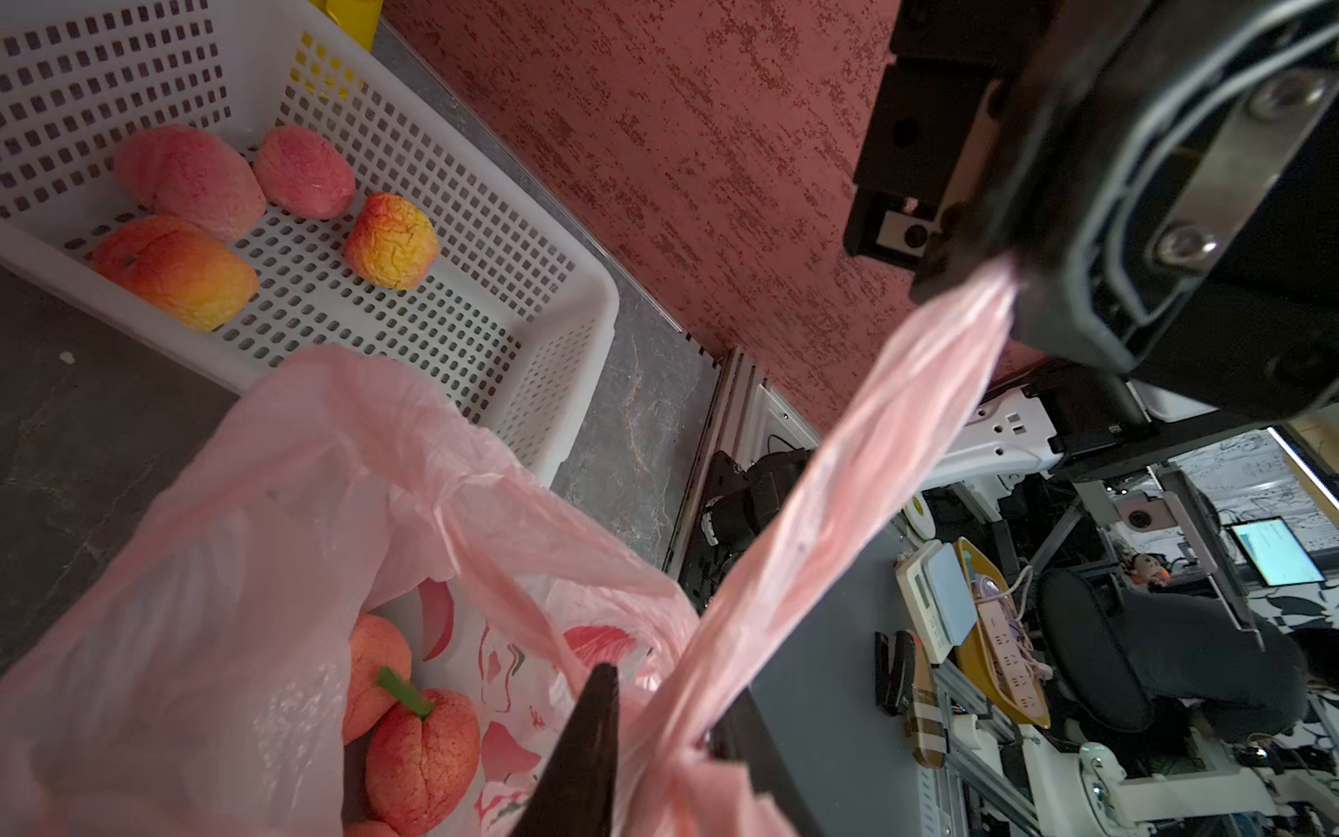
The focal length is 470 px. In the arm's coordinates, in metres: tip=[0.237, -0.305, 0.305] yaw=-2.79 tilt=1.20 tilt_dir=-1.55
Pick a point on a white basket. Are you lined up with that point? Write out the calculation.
White basket: at (504, 323)
Where the gripper would land if it went straight down: (665, 681)
Offset right in the image ≈ 0.023 m (measured in the arm's xy plane; from this camera angle, the point appears left of the landing spot)
Offset up in the image ≈ 0.329 m
Image right, in the arm's axes = (cos(yaw), sin(yaw)) = (cos(-2.79), sin(-2.79)) = (-0.939, -0.344)
Image up, in the arm's axes = (-sin(yaw), cos(yaw)) = (0.344, -0.939)
Move = offset right × image right + offset up × image up = 0.023 × (-0.939, -0.344) + 0.329 × (0.344, -0.939) = (0.092, -0.317) m
Goal = tip + move = (0.237, -0.305) + (0.092, -0.317) = (0.329, -0.622) m
Distance to move = √(0.092² + (-0.317)²) = 0.330 m
Lined up (within 0.02 m)? 0.330 ≥ 0.02, so no
